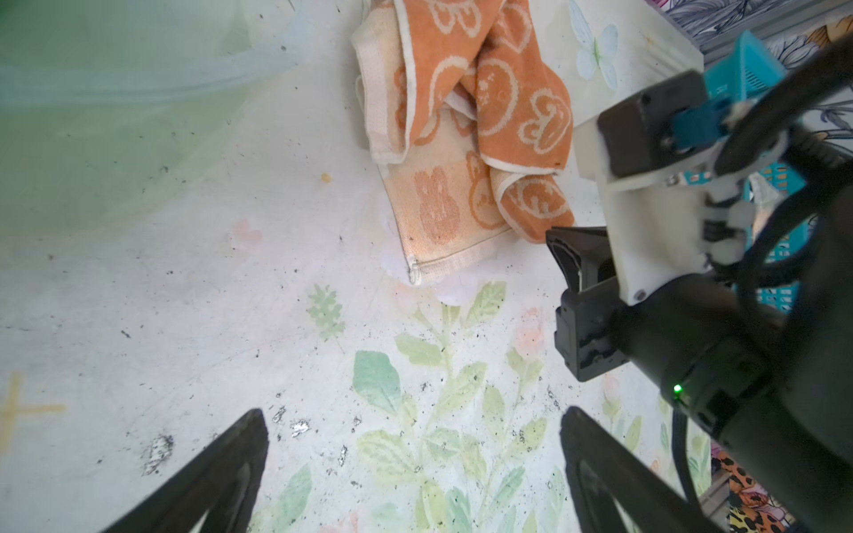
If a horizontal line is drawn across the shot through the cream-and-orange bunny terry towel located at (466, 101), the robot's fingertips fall below it.
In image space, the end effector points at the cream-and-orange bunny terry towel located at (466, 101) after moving up.
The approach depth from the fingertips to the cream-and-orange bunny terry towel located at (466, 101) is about 21.1 cm.
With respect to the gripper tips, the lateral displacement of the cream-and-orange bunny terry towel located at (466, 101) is 4.5 cm right.
